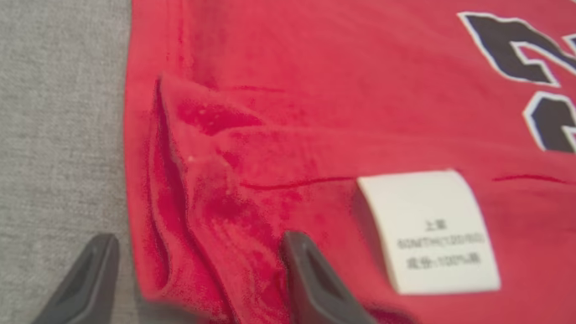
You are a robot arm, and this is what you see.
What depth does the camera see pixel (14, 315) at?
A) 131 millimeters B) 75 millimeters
B) 75 millimeters
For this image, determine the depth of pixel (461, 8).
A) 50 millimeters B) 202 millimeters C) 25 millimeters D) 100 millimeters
B) 202 millimeters
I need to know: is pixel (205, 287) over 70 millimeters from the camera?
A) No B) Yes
B) Yes
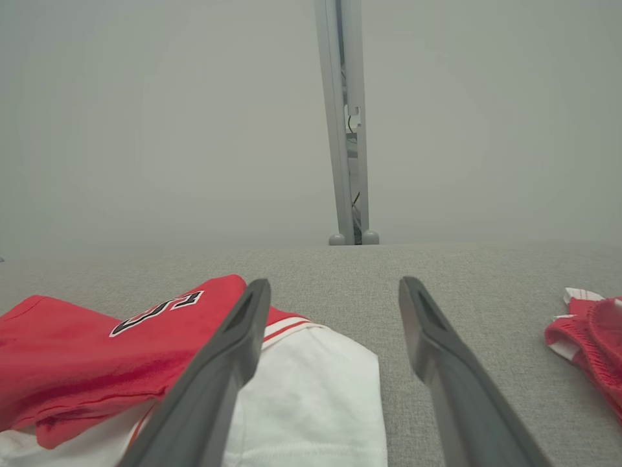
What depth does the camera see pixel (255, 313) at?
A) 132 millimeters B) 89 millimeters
B) 89 millimeters
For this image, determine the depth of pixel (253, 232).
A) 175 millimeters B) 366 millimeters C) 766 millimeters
C) 766 millimeters
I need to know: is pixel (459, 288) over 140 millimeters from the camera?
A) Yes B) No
A) Yes
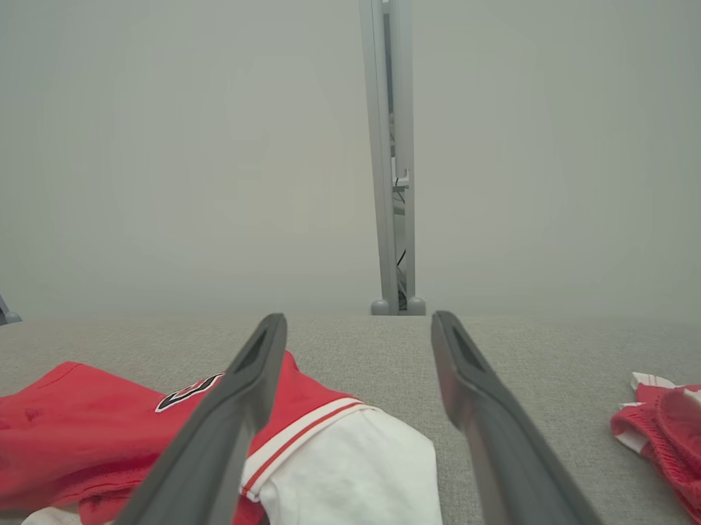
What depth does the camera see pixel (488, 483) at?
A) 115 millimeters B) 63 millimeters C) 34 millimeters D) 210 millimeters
B) 63 millimeters
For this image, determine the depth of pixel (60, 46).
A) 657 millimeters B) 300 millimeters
A) 657 millimeters
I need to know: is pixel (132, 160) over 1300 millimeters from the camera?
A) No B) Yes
A) No
